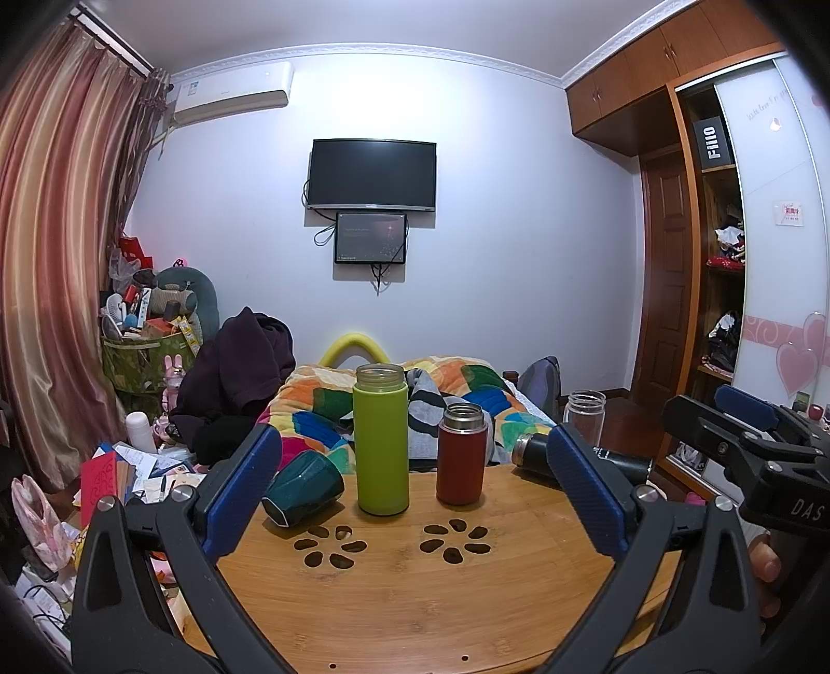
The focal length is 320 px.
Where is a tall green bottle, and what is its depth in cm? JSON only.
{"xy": [378, 394], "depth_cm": 32.8}
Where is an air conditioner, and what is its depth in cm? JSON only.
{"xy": [263, 85], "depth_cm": 134.5}
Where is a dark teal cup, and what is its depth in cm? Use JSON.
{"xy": [309, 483], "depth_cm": 31.7}
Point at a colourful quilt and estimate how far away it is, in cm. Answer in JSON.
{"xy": [309, 406], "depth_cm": 84.6}
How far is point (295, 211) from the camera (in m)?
1.682
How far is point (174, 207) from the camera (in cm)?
151.7
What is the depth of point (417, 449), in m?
0.568
